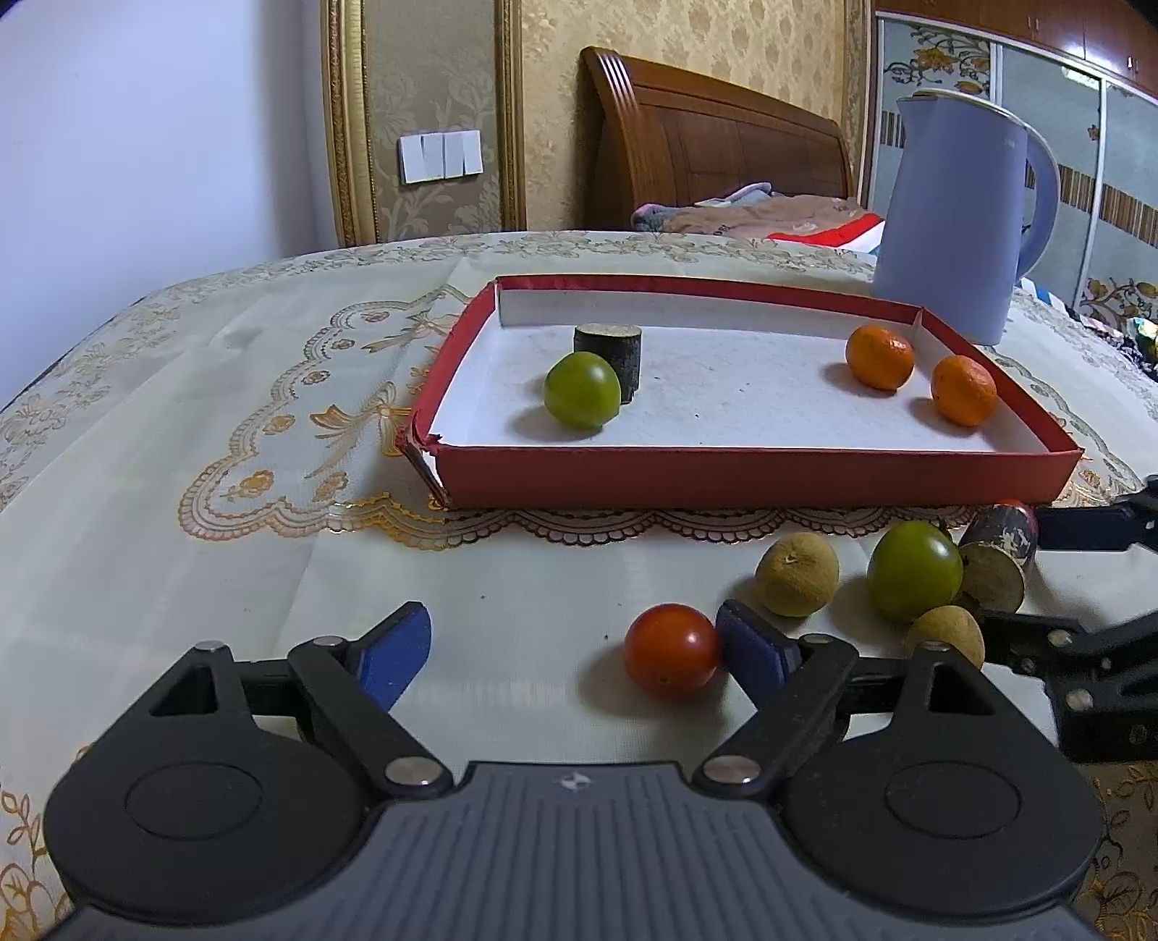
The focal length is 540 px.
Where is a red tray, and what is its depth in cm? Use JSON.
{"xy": [750, 410], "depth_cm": 26.3}
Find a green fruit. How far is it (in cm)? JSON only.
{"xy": [914, 567], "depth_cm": 14.6}
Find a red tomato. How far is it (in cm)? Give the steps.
Position in the image: (669, 645)
Edge pixels: (623, 651), (719, 651)
Span in the image = 719 - 623 = 96 px
Physical span ≈ 2.5 cm
Distance = focal length × physical span / span in the image = 540 × 2.5 / 96 = 14.1 cm
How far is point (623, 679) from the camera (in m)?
0.146
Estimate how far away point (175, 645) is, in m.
0.144
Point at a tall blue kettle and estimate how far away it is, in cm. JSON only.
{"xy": [954, 252], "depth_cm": 35.8}
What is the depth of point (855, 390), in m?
0.282
